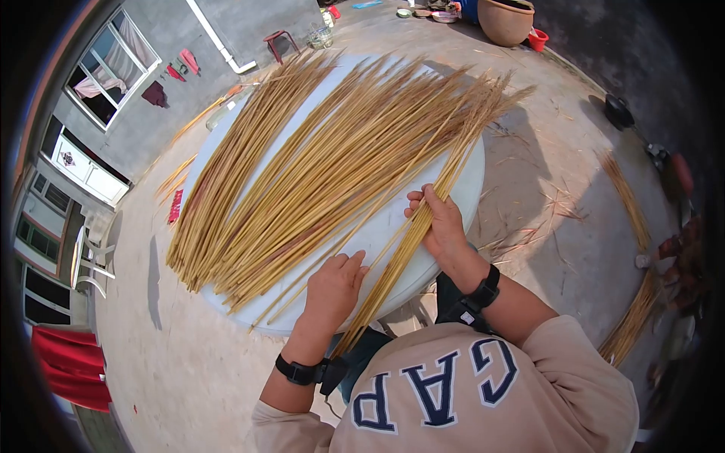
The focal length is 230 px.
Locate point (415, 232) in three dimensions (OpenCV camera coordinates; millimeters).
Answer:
(82, 14, 364)

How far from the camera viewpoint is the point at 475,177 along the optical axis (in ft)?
1.360

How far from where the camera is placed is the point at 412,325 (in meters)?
0.958

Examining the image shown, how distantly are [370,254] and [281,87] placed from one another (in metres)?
0.593

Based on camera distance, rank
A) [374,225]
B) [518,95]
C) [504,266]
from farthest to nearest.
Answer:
[504,266], [518,95], [374,225]

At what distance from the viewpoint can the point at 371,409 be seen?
0.716 ft

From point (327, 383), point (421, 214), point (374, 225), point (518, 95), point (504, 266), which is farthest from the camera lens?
point (504, 266)

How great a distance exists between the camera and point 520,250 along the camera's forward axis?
3.174 feet

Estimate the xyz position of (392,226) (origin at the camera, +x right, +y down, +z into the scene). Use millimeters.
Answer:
(51, 6, 414)

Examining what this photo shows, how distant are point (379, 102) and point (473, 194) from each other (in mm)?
313

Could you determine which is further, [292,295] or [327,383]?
[292,295]

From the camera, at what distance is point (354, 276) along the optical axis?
322 mm

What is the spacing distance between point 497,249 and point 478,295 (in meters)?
0.815

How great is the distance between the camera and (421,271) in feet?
1.217

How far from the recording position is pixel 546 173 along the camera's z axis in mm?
1070

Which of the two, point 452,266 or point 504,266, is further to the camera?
point 504,266

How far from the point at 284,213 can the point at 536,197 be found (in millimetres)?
1295

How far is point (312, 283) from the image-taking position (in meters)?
0.313

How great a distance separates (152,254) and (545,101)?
3744 mm

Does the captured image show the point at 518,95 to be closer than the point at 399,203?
No

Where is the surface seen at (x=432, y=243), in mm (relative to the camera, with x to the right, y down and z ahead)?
(108, 31, 356)

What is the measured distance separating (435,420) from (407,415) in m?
0.034

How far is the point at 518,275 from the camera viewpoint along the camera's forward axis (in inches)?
34.79
